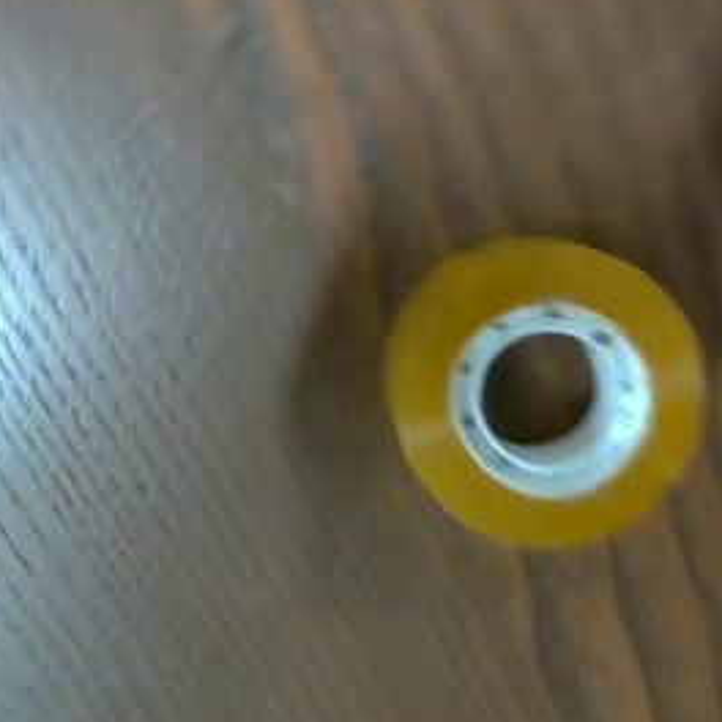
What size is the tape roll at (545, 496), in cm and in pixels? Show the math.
Physical size ~ 5.6 cm
Opposite edges: (389, 392), (704, 392)
Apparent size = 704 - 389 = 315 px
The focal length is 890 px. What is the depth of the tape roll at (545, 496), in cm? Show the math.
Depth = focal length * physical size / apparent size = 890 * 5.6 / 315 = 15.8 cm
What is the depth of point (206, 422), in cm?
16.5
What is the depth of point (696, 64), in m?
0.16
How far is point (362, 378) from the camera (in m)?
0.17
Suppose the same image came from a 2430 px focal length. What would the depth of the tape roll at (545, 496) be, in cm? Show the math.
Depth = focal length * physical size / apparent size = 2430 * 5.6 / 315 = 43.2 cm
